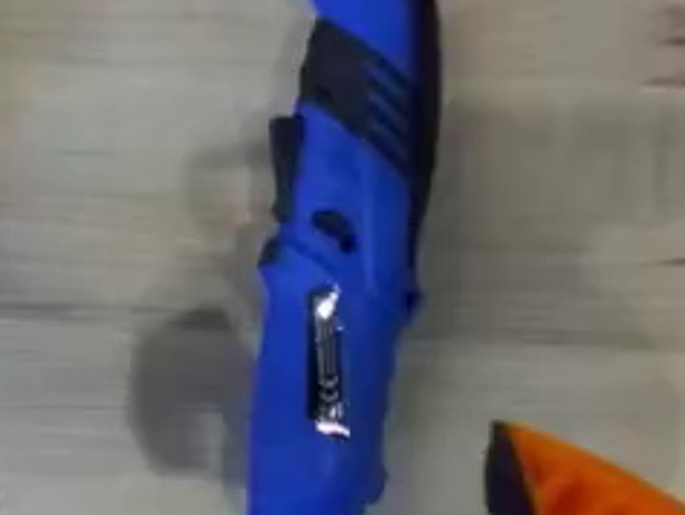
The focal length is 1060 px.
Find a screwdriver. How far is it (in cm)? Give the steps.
Position in the image: (354, 140)
Edge pixels: (261, 276), (418, 295)
Size in the image = √((418 - 261)² + (295 - 276)²) = 158 px
Physical size ≈ 5.3 cm
Depth = focal length · physical size / size in the image = 1060 · 5.3 / 158 = 35.6 cm
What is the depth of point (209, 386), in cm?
38.8
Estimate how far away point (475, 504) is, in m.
0.393
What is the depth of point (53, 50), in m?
0.369
